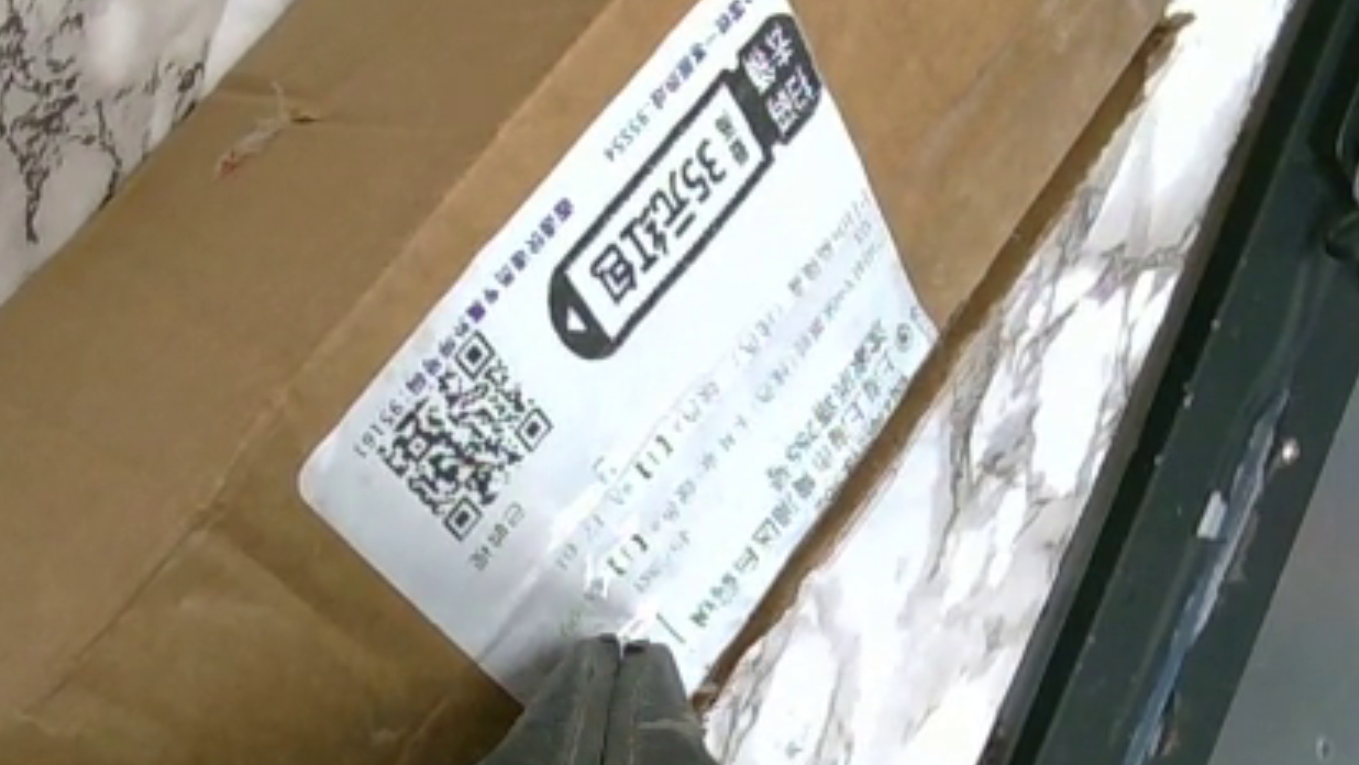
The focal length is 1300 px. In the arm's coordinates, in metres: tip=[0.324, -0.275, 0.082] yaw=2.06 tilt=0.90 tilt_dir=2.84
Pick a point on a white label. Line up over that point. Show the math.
White label: pixel (615, 427)
Spot straight below the gripper: (317, 529)
Offset right in the image ~ -0.001 m
Offset up in the image ~ 0.029 m
Image right, in the arm's axes = (cos(yaw), sin(yaw)) = (cos(2.06), sin(2.06)) = (-0.470, 0.883)
Image up, in the arm's axes = (-sin(yaw), cos(yaw)) = (-0.883, -0.470)
Move = offset right * image right + offset up * image up = -0.001 * (-0.470, 0.883) + 0.029 * (-0.883, -0.470) = (-0.025, -0.015) m
New position = tip + move = (0.324, -0.275) + (-0.025, -0.015) = (0.299, -0.290) m
Distance to move = sqrt((-0.025)**2 + (-0.015)**2) = 0.029 m
Lined up before the move (within 0.02 m)? 0.029 >= 0.02, so no
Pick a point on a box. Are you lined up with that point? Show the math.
Box: pixel (74, 641)
Spot straight below the gripper: (317, 529)
Offset right in the image ~ -0.058 m
Offset up in the image ~ 0.019 m, after correcting for the viewing angle (in raw pixels, the point is below the landing spot)
Image right, in the arm's axes = (cos(yaw), sin(yaw)) = (cos(2.06), sin(2.06)) = (-0.470, 0.883)
Image up, in the arm's axes = (-sin(yaw), cos(yaw)) = (-0.883, -0.470)
Move = offset right * image right + offset up * image up = -0.058 * (-0.470, 0.883) + 0.019 * (-0.883, -0.470) = (0.010, -0.060) m
New position = tip + move = (0.324, -0.275) + (0.010, -0.060) = (0.334, -0.335) m
Distance to move = sqrt(0.010**2 + (-0.060)**2) = 0.061 m
Lined up (within 0.02 m)? 0.061 >= 0.02, so no
